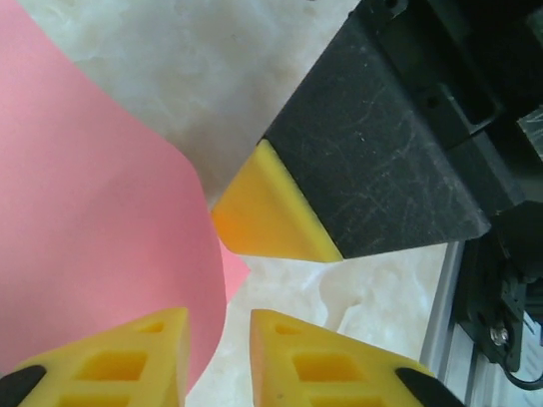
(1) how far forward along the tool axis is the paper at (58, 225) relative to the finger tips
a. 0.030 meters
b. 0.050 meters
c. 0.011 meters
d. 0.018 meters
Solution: b
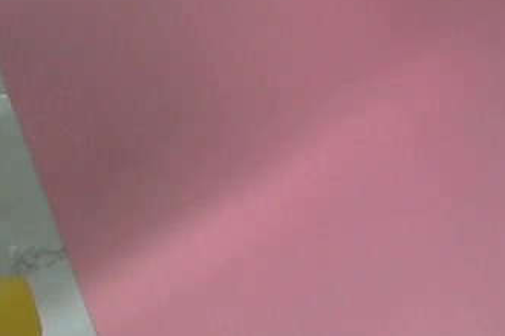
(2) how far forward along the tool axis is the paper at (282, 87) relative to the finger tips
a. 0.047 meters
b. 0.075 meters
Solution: b
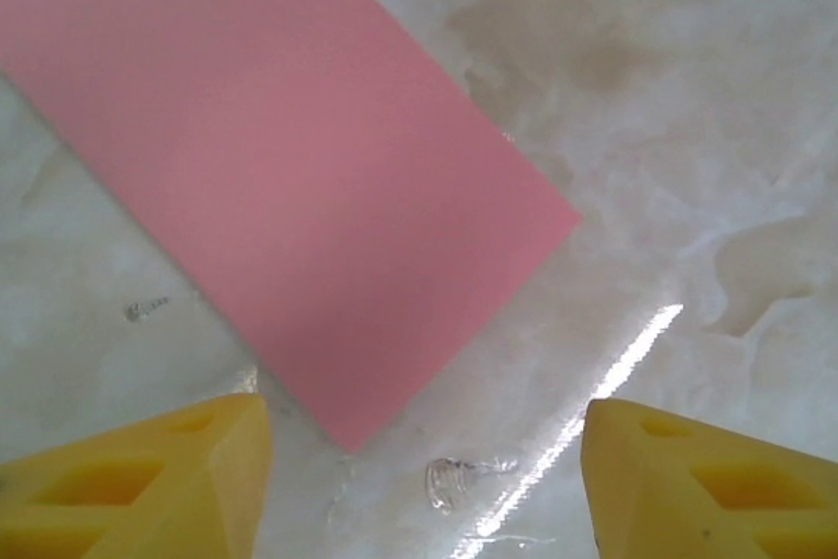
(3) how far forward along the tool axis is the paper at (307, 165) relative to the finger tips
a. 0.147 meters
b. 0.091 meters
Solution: b
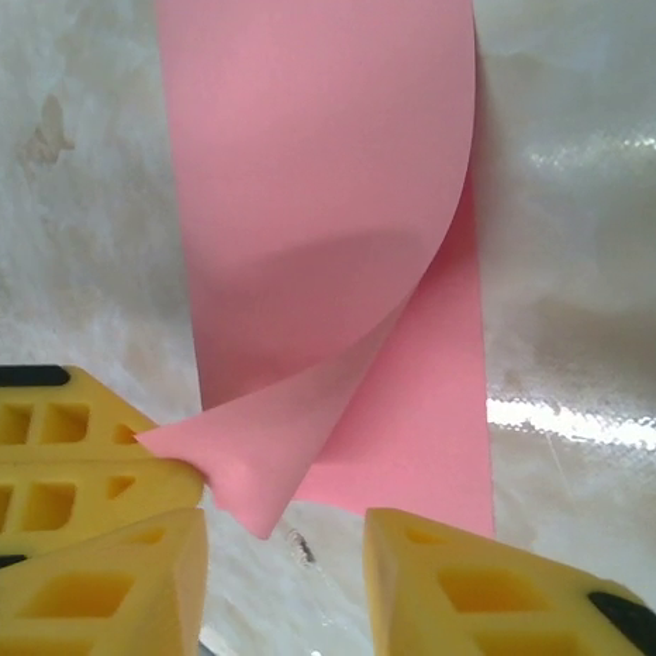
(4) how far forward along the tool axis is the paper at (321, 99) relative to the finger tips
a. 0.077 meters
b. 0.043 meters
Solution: a
